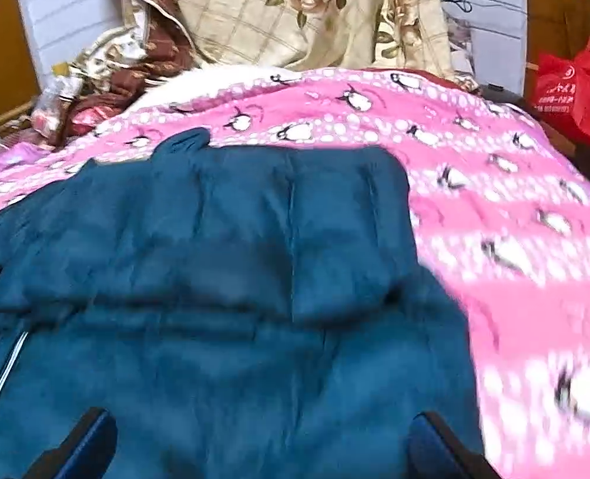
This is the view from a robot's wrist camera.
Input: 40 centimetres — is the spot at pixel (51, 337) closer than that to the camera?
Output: yep
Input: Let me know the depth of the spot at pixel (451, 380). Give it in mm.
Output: 152
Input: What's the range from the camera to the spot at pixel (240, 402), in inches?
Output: 6.1
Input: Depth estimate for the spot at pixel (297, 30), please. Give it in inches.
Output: 35.0
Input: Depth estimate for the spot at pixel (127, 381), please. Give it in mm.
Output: 163
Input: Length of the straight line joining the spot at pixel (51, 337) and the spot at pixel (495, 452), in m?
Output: 0.275
